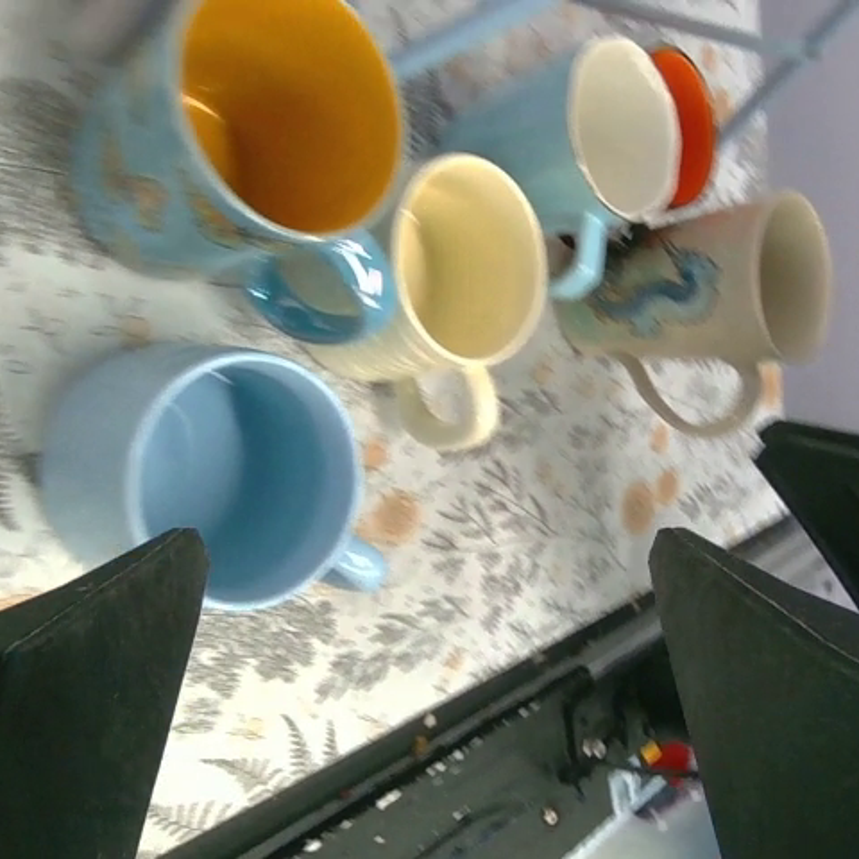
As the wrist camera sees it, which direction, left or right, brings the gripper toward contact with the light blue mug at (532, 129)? right
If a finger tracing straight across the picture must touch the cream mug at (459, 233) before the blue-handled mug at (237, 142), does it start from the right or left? right
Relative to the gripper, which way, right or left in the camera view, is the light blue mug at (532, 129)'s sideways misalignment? right
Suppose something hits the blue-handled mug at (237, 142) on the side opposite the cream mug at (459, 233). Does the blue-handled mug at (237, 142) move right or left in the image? right
